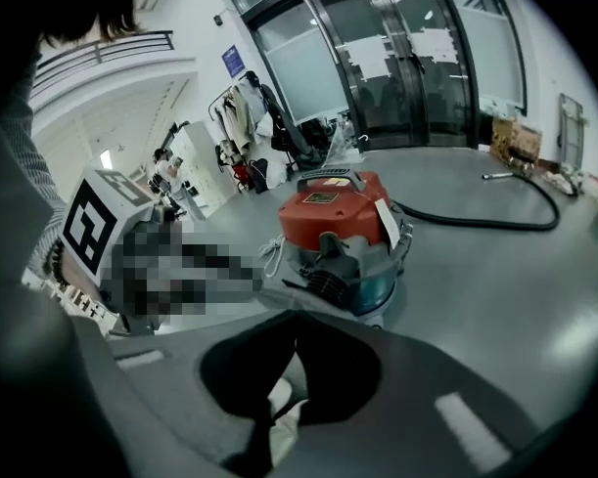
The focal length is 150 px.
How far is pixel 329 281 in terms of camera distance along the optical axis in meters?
0.192

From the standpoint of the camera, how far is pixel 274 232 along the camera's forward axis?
3.484ft

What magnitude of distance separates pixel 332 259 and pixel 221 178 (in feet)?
9.943

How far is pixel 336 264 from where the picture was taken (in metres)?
0.205

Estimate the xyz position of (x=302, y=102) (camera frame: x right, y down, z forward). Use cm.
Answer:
(6.5, -197.0, 167.6)

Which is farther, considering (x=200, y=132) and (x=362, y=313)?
(x=200, y=132)

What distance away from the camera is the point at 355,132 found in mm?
1682

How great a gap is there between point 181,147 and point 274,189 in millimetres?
2265

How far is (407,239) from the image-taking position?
0.260 meters

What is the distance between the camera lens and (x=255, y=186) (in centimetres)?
191.9

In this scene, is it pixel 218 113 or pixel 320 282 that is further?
pixel 218 113

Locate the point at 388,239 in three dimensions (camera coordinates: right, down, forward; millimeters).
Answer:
(160, 2, 243)

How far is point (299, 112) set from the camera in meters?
1.814

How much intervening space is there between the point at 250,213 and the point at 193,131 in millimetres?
2171

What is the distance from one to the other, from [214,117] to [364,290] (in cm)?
284.7

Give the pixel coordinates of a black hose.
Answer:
[491, 223]

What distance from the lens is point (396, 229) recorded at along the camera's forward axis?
0.247 m

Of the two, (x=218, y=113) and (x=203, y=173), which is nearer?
(x=218, y=113)
